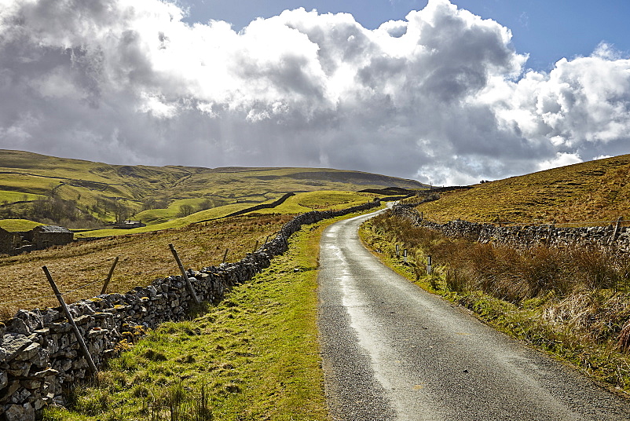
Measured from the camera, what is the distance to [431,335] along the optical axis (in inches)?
424

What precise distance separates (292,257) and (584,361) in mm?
21473

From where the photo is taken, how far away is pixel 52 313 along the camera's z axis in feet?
27.5

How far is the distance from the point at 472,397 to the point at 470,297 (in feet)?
24.1

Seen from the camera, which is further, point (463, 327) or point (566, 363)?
point (463, 327)

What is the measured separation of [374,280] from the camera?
19.4 m

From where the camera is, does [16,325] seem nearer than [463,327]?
Yes

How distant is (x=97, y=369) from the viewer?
8778 mm

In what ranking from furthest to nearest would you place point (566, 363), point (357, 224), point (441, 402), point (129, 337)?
point (357, 224)
point (129, 337)
point (566, 363)
point (441, 402)

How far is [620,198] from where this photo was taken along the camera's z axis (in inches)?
1561

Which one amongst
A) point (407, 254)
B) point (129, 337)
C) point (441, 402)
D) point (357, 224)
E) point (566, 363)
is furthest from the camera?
point (357, 224)

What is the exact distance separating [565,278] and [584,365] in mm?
4612

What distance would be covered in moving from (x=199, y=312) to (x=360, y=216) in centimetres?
5650

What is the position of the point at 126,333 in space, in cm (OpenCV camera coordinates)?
(-537, 354, 1072)

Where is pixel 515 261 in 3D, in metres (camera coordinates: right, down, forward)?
(7.79, 2.02, 14.30)

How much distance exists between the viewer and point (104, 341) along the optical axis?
9387 mm

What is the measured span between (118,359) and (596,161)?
82223mm

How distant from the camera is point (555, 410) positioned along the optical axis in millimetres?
6557

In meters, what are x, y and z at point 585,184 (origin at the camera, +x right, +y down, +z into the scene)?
(37.58, -3.43, 51.55)

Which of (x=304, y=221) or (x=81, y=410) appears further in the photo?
(x=304, y=221)

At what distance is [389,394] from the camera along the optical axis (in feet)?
24.5

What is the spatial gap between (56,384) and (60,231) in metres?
68.1

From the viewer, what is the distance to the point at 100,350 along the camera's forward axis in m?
9.15
